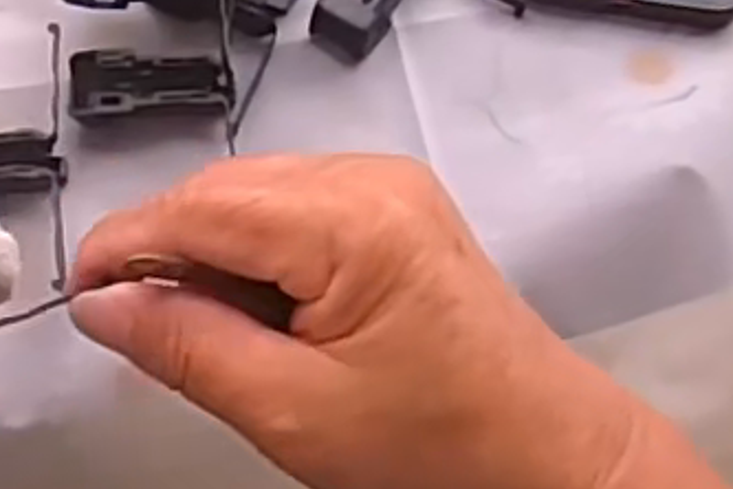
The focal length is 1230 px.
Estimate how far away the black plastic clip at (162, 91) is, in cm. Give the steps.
Edges: (68, 86), (236, 86)
Physical span ≈ 5.1 cm
Apparent span = 236 - 68 = 168 px
Depth = focal length × physical span / apparent span = 1230 × 5.1 / 168 = 37.3 cm
